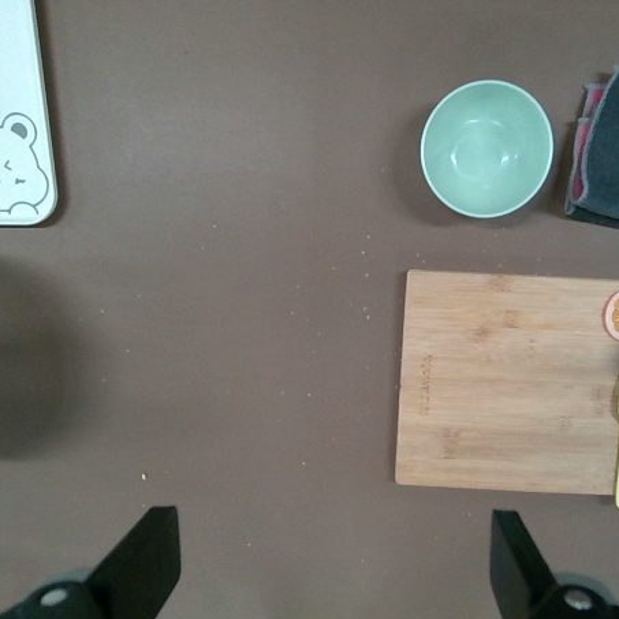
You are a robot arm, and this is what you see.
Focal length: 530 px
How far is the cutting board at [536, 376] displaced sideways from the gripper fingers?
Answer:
right 18.5 cm
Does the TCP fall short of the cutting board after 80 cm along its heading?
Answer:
no
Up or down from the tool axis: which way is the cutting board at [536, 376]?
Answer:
down
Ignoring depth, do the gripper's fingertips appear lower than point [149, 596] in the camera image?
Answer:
no
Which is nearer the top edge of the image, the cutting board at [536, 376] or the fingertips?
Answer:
the cutting board at [536, 376]
